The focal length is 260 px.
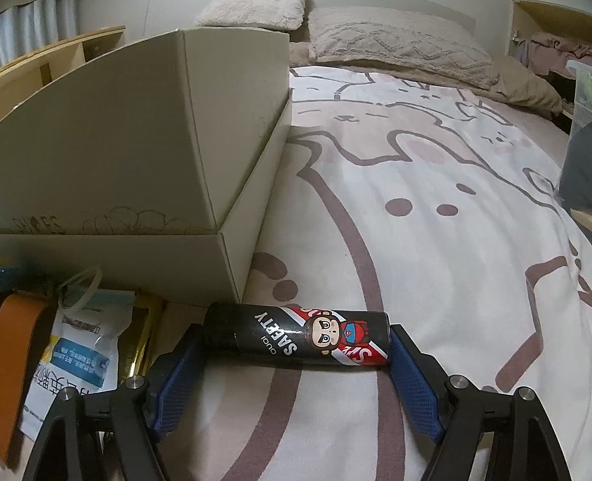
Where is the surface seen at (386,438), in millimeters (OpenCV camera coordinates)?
(34, 73, 74)

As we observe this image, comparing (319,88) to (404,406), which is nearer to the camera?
(404,406)

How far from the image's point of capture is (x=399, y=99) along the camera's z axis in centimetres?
43.0

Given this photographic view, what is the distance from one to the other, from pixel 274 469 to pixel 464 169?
289 millimetres

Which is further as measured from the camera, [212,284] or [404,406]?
[212,284]

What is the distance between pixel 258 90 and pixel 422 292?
0.14 metres

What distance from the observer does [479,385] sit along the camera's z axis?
8.2 cm

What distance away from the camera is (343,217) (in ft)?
0.55

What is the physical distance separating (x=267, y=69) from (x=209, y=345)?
157 mm

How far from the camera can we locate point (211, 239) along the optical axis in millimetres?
92

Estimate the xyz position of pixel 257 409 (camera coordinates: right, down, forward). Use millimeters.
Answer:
(-15, 64, 86)

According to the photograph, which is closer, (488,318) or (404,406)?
(404,406)

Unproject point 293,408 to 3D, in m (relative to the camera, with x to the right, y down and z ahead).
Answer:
(-0.001, 0.064, 0.086)

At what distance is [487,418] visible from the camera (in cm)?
4.9

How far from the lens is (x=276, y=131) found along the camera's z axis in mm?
183

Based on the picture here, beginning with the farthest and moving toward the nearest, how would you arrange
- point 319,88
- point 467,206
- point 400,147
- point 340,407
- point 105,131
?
point 319,88, point 400,147, point 467,206, point 340,407, point 105,131

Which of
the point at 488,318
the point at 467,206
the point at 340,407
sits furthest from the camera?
the point at 467,206

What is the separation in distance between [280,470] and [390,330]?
0.07 m

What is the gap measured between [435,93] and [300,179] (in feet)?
1.86

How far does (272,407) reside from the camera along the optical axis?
8.7cm

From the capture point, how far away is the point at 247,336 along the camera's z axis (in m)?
0.10

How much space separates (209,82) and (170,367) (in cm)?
9.4

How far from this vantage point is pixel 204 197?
0.269 feet
